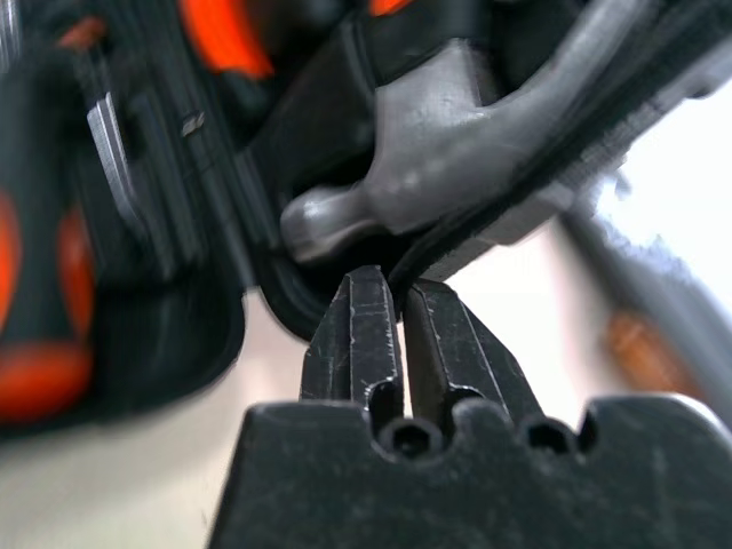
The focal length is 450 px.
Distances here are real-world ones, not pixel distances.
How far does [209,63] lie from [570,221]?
34.3 cm

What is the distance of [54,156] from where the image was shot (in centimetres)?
12.2

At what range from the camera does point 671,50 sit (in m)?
0.086

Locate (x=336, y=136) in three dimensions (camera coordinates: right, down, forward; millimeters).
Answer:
(-8, -36, 124)

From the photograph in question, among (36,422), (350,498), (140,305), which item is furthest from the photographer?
(140,305)

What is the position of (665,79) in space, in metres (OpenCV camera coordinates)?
(0.057, -0.036, 0.086)

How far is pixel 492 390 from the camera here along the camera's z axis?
66 mm

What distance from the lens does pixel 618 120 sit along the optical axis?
0.294ft

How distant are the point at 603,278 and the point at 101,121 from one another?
360mm

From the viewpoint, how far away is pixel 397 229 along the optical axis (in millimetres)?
112

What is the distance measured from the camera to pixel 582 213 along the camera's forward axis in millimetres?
401

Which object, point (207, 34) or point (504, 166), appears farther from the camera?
point (207, 34)

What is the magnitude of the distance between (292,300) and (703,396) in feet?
0.979

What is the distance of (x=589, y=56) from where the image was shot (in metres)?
0.094

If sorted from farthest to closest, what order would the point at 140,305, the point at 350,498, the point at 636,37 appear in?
the point at 140,305 > the point at 636,37 > the point at 350,498

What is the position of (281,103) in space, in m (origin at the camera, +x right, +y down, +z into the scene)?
(-0.027, -0.053, 0.146)

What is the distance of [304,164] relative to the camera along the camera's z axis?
5.30 inches

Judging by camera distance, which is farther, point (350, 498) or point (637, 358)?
point (637, 358)

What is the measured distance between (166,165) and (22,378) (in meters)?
0.074

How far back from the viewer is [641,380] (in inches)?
11.71

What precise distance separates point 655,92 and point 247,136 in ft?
0.384

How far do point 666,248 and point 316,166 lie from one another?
43.1cm

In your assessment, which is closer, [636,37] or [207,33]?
[636,37]
